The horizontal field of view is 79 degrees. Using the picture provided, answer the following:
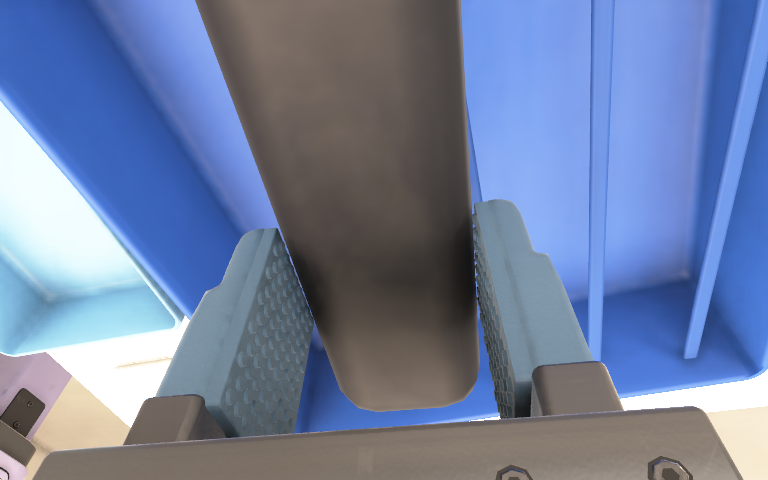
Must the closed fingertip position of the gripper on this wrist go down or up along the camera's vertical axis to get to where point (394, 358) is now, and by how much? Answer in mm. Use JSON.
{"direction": "down", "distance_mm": 27}

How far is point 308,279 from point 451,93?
0.06m

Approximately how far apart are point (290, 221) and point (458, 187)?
4.0 cm

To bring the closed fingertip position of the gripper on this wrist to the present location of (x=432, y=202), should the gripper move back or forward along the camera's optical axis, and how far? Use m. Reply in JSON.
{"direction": "back", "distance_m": 0.027}

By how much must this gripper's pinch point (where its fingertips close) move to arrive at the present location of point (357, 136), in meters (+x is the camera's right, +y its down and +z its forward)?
(-0.006, -0.029, -0.038)

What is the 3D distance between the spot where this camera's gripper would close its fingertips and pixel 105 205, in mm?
128

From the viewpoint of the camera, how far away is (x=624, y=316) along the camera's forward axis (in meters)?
0.29

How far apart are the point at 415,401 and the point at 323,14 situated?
0.12 meters

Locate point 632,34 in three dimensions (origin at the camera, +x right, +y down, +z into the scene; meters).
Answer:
(0.112, -0.093, 0.211)

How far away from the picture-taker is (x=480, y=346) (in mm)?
310

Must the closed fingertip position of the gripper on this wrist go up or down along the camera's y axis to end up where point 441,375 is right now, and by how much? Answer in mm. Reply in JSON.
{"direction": "down", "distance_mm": 33}

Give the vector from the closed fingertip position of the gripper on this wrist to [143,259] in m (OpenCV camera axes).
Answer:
(-0.105, 0.001, 0.072)

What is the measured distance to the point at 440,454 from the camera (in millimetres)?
61

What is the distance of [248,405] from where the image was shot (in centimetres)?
9.3

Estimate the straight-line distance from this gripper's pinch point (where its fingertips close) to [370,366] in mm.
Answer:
32

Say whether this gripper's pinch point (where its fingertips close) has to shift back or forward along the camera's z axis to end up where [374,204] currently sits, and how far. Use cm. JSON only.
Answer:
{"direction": "back", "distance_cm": 2.8}

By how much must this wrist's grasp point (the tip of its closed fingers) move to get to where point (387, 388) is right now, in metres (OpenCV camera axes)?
(0.001, 0.039, 0.016)

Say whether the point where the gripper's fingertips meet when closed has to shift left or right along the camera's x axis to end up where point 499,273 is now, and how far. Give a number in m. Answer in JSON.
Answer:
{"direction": "right", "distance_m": 0.023}

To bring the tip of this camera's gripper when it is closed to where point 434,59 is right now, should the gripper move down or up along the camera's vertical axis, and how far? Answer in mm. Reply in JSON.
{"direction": "up", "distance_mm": 41}

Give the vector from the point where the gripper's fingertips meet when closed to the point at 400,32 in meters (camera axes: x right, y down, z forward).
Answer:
(0.003, -0.044, -0.050)
